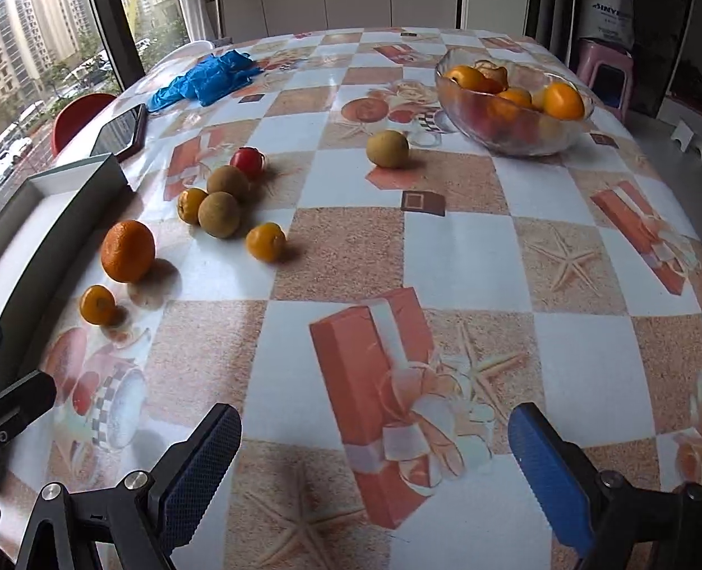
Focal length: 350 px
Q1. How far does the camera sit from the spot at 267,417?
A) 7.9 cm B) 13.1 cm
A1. B

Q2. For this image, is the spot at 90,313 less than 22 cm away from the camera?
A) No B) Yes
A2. B

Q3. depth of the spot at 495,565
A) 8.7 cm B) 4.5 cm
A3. A

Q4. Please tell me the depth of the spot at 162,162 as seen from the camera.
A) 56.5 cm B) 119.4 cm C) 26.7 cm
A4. C

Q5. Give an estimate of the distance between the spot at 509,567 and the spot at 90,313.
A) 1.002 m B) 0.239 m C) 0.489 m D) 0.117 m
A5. B

